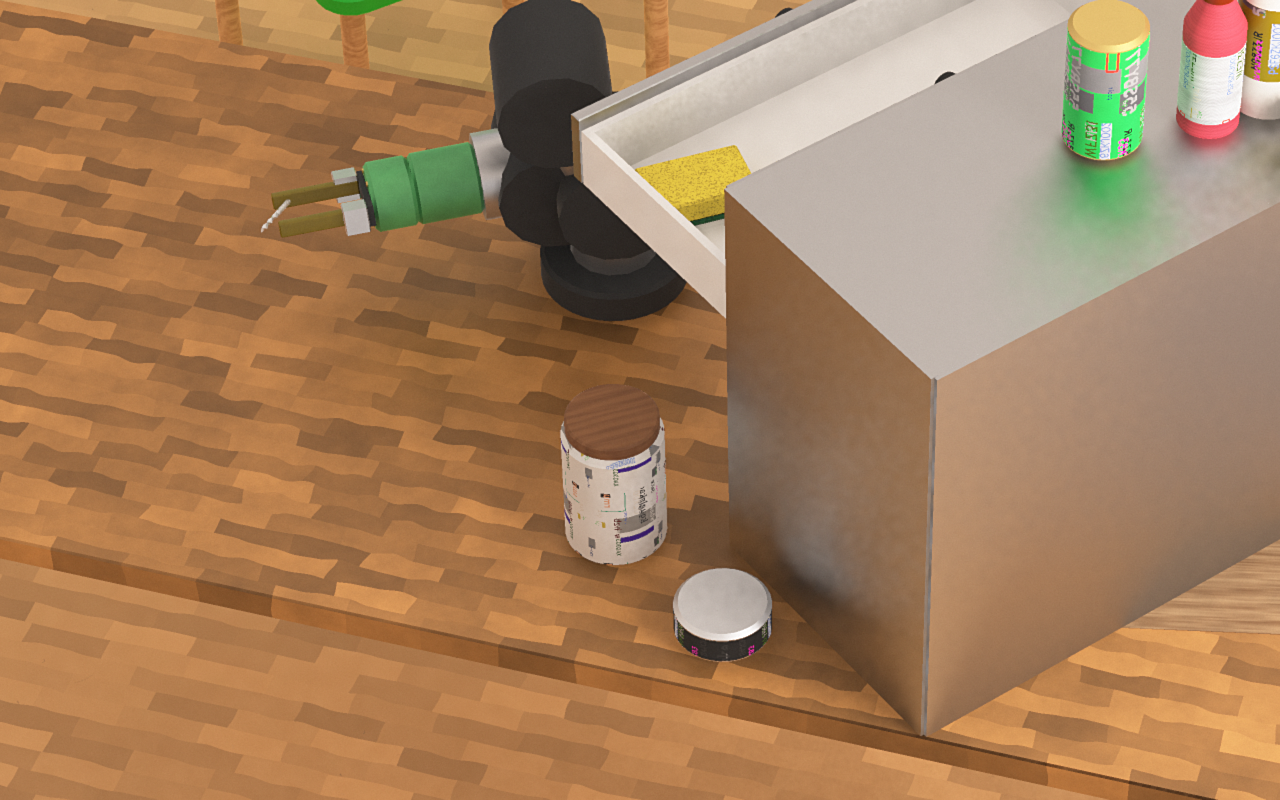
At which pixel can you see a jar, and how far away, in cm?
(614,474), 383.9 cm

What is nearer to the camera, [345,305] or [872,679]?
[872,679]

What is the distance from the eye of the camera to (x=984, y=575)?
3.68 metres

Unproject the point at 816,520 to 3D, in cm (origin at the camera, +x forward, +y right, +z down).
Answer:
(376.6, 14.8, 10.1)

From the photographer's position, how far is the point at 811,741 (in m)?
4.74

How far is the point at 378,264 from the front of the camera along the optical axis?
13.816 ft

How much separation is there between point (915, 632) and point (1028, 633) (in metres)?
0.13

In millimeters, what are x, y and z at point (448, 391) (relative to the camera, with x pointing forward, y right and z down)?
(4087, -174, -8)

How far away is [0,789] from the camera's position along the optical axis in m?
4.72

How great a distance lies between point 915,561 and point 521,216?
0.64m

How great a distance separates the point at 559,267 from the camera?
4150 millimetres

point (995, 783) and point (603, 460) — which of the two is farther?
point (995, 783)

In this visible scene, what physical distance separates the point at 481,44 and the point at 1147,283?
211.8cm

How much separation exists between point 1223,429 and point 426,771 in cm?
125.0

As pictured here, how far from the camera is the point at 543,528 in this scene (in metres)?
3.96

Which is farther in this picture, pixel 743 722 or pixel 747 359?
pixel 743 722

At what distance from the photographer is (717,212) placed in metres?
3.85

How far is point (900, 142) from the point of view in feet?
12.08
